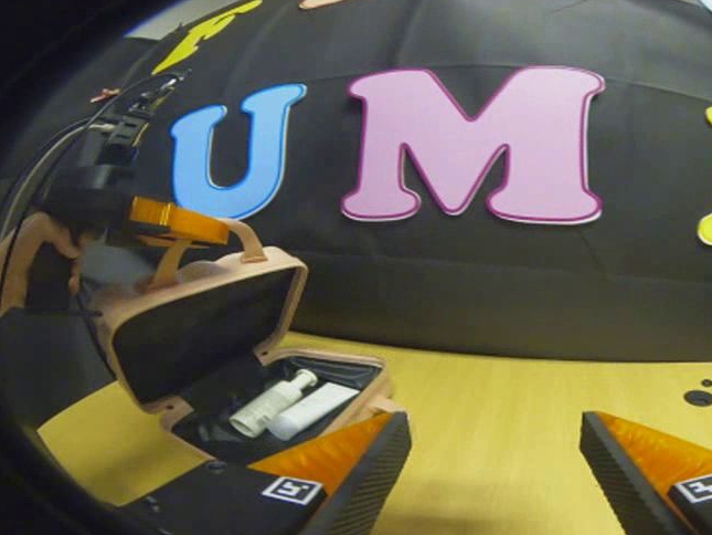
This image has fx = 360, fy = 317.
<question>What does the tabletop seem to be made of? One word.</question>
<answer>Wood</answer>
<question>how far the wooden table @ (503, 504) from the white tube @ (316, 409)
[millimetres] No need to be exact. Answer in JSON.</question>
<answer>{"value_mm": 297}</answer>
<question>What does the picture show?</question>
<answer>Gripper jaws face a table where an open pink case holds two whitish containers, in front of a black backdrop with colorful letters.</answer>
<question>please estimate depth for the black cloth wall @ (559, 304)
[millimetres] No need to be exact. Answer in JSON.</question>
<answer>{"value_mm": 455}</answer>
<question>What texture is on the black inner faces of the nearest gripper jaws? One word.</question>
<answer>Ridged</answer>
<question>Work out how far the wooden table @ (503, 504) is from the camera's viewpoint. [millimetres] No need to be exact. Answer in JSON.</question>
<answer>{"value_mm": 260}</answer>
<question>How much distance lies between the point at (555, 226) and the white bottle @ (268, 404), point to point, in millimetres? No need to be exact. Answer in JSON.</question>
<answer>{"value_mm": 503}</answer>
